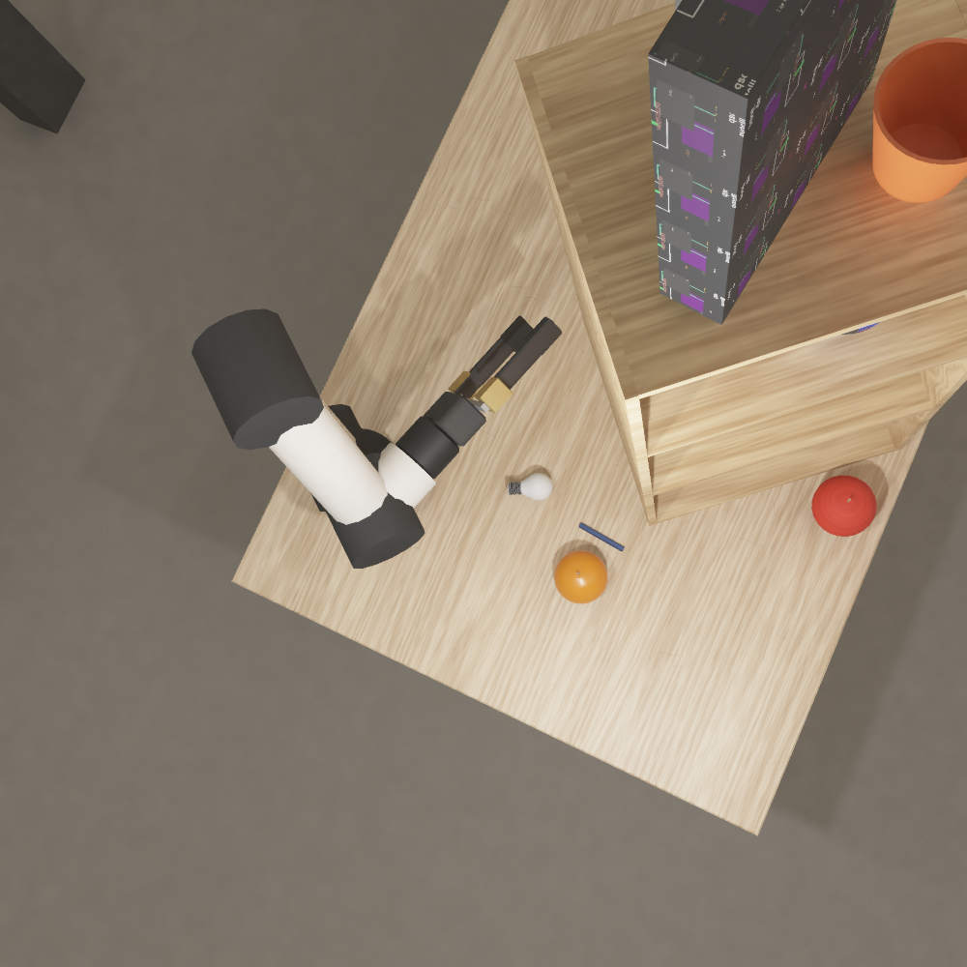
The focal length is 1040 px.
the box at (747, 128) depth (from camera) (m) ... 0.5
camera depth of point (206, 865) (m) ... 2.1
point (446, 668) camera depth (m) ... 1.3
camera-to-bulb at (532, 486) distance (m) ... 1.3
